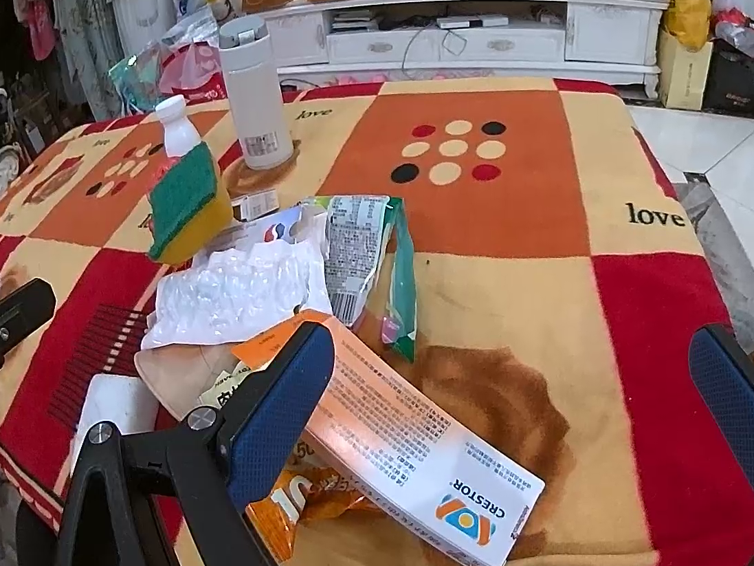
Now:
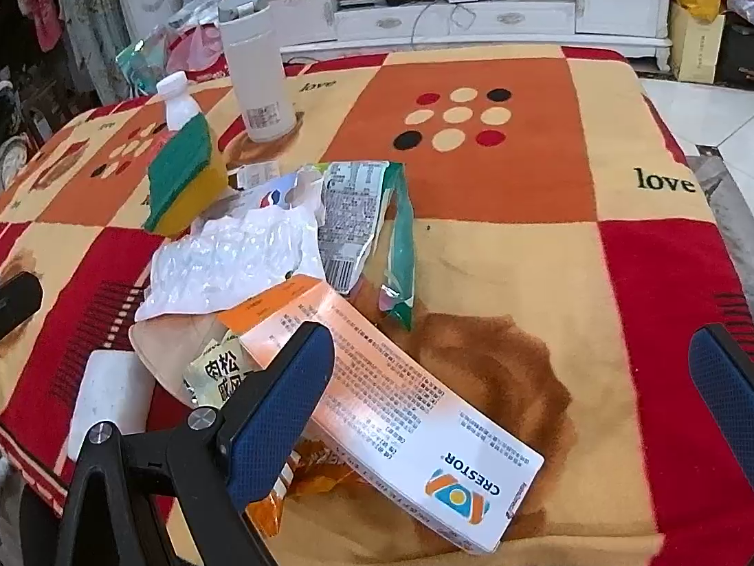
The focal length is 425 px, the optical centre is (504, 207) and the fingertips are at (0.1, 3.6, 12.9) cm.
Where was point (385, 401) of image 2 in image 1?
[396, 432]
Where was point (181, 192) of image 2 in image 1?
[188, 223]
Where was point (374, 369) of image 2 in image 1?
[384, 402]
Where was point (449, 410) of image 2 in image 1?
[456, 439]
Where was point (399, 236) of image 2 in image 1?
[400, 270]
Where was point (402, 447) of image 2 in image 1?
[413, 475]
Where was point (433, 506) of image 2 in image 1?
[443, 529]
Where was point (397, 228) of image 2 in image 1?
[398, 262]
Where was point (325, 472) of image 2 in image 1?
[335, 498]
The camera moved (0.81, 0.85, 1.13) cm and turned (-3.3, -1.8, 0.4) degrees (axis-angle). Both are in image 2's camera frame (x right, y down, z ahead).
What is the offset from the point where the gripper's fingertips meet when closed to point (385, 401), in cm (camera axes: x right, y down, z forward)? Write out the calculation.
Same point in image 1: (396, 432)
Lens distortion: significant, but it mostly cancels in the depth
Corrected for the turn = (396, 432) rotated by (3.3, 1.8, -0.4) degrees = (414, 401)
Disparity in x = 414 - 385 = 29 px
Pixels from centre = 414 - 504 = -90 px
Depth = (focal length × move right - pixels from centre × move ahead) / disparity = (425 × 0.81 - (-90) × 1.13) / 29 = (344.25 - (-101.7)) / 29 = 445.95 / 29 = 15.4 cm
Right of the camera ≈ -4.8 cm
Down from the camera ≈ 7.8 cm
Offset = (right, down, depth) - fingertips = (-4.8, 7.8, 15.4) - (0.1, 3.6, 12.9) = (-4.9, 4.2, 2.5) cm
Between the fingers? no
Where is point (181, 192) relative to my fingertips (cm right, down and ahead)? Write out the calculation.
Same point in image 1: (188, 223)
Lens distortion: too large to triangulate
Estimated depth ≈ 20.9 cm
Right of the camera ≈ -20.1 cm
Down from the camera ≈ -0.9 cm
Offset = (right, down, depth) - fingertips = (-20.1, -0.9, 20.9) - (0.1, 3.6, 12.9) = (-20.2, -4.5, 8.0) cm
Between the fingers? no
